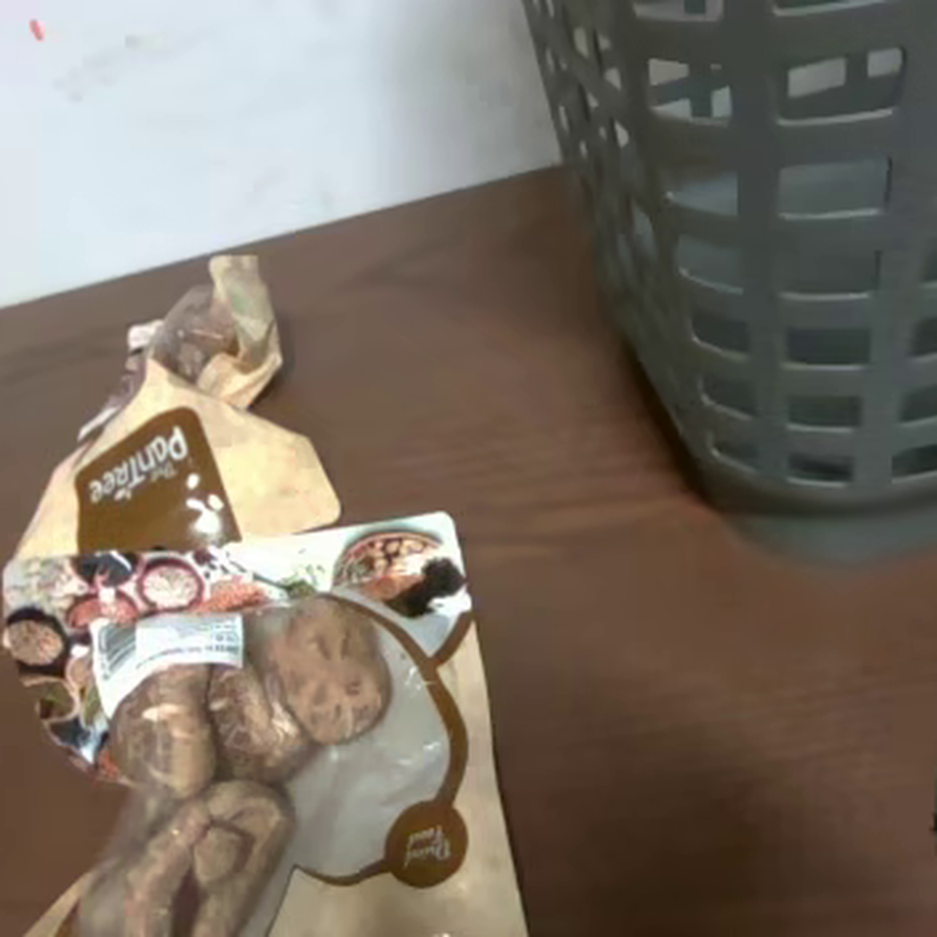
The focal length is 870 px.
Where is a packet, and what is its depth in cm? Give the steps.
Position in the image: (264, 693)
Opposite edges: (73, 760), (489, 722)
Apparent size = sqrt((489 - 73)**2 + (760 - 722)**2) = 418 px
Real size ~ 12.8 cm
Depth = focal length * real size / apparent size = 870 * 12.8 / 418 = 26.6 cm
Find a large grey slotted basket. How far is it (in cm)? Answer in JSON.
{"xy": [898, 163], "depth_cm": 17.3}
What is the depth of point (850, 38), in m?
0.155
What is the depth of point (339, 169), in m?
0.599
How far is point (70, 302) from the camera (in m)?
0.628
